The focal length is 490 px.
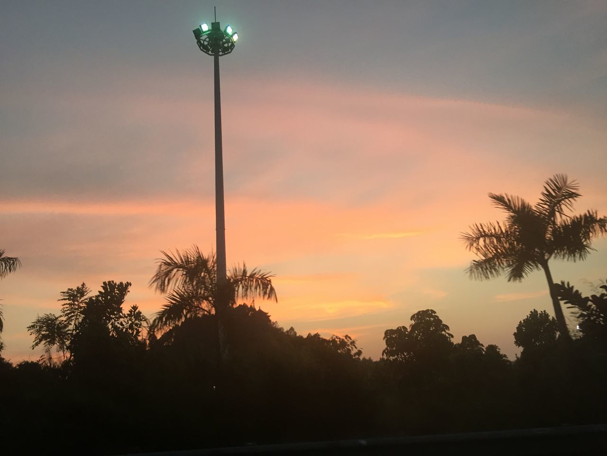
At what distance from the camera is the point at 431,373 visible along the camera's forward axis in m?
13.4

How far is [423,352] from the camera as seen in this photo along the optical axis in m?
17.8

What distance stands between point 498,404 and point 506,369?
84.6 inches

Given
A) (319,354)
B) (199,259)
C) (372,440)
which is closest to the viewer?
(372,440)

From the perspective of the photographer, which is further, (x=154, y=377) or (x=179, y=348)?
(x=179, y=348)

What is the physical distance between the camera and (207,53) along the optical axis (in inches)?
810

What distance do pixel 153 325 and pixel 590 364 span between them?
1008 centimetres

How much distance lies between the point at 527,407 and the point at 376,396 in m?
2.95

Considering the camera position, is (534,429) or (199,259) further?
(199,259)

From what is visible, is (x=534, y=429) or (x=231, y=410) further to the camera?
(x=231, y=410)

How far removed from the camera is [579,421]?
9.23 meters

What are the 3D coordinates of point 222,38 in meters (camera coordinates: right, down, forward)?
(-3.26, -7.61, 19.92)

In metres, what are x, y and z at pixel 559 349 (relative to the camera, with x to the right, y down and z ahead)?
(6.22, 2.95, 11.99)

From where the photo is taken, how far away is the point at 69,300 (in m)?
30.2

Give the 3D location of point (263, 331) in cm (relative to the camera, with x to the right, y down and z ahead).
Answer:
(-103, 270, 1288)

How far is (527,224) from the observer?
13977mm

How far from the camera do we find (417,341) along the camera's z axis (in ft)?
87.9

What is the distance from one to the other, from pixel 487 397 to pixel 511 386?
0.80 meters

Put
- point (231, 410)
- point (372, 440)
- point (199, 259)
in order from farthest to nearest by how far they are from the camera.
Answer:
point (199, 259)
point (231, 410)
point (372, 440)

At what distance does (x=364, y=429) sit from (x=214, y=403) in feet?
9.28

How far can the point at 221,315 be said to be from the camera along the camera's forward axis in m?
12.3

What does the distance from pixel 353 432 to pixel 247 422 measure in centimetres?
195

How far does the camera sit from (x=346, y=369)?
33.5ft
